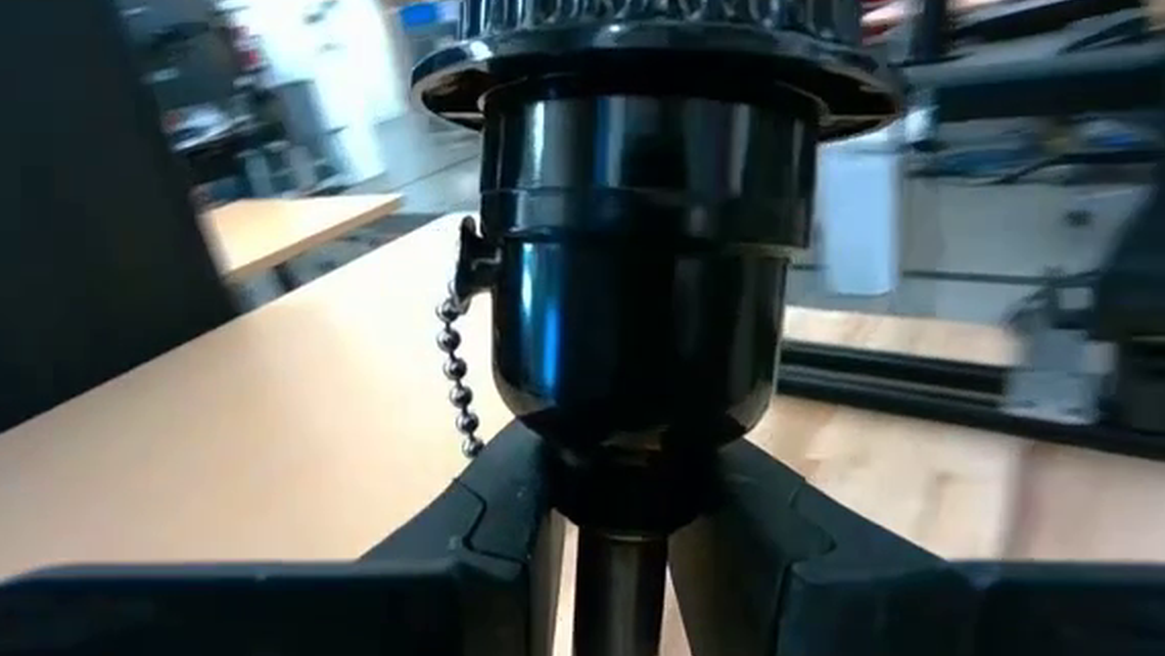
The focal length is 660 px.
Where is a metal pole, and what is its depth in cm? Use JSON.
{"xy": [618, 560], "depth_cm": 8.6}
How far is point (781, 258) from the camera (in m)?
0.084
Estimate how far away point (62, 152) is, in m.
0.944
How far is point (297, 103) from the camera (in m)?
3.656
